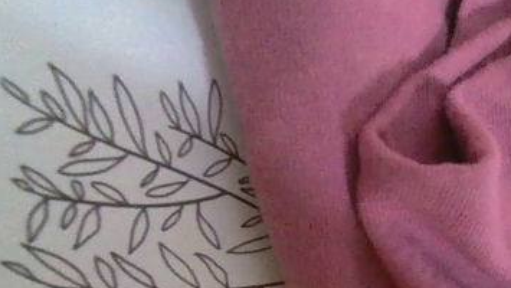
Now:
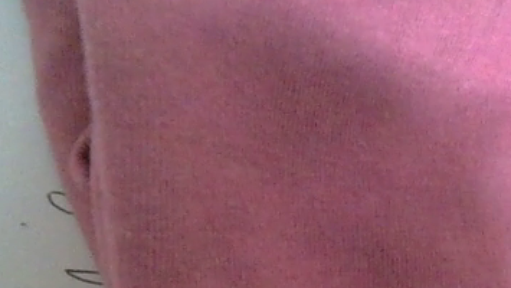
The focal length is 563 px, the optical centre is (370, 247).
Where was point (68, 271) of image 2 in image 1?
out of view
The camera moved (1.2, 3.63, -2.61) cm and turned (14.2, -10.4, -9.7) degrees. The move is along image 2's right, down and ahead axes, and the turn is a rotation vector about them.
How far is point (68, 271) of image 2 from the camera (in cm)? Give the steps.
In image 1: out of view, so can't triangulate
Depth ≈ 8.2 cm
